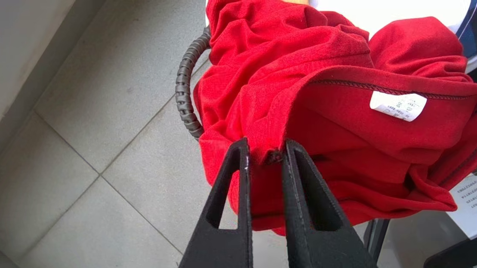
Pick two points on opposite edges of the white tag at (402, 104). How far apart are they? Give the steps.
Real span ~ 3.1 cm
Edges: (372, 94), (421, 111)
Span in pixels = sqrt((421 - 372)**2 + (111 - 94)**2) = 52 px
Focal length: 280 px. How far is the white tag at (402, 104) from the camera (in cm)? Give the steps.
Depth = focal length * real span / span in pixels = 280 * 3.1 / 52 = 16.7 cm
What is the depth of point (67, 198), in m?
0.82
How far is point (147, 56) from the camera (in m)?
0.61
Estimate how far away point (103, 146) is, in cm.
72.5
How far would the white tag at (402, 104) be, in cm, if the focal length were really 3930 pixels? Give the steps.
Depth = focal length * real span / span in pixels = 3930 * 3.1 / 52 = 234.3 cm
